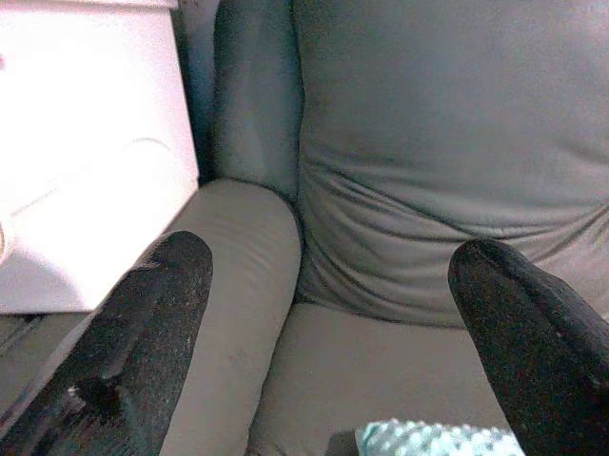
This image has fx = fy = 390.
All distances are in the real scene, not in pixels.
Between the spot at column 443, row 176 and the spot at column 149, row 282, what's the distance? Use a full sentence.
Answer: The spot at column 149, row 282 lies at a distance from the spot at column 443, row 176 of about 20.3 inches.
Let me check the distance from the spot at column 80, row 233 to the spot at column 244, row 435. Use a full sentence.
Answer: A straight line from the spot at column 80, row 233 to the spot at column 244, row 435 would be 10.4 inches long.
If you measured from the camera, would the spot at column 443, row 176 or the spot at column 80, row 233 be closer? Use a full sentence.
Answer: Comparing the spot at column 443, row 176 and the spot at column 80, row 233, the smaller distance from the camera belongs to the spot at column 80, row 233.
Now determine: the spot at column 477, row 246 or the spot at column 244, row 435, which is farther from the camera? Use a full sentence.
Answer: Comparing how far the spot at column 477, row 246 and the spot at column 244, row 435 are from the camera, the farther is the spot at column 244, row 435.
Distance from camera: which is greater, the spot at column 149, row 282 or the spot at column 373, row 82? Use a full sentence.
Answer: Comparing the spot at column 149, row 282 with the spot at column 373, row 82, the object at greater depth is the spot at column 373, row 82.
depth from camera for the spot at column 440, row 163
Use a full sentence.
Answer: The camera sees the spot at column 440, row 163 at a depth of 20.8 inches.
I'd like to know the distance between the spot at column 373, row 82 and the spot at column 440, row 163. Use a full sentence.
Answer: From the spot at column 373, row 82 to the spot at column 440, row 163 it is 5.6 inches.
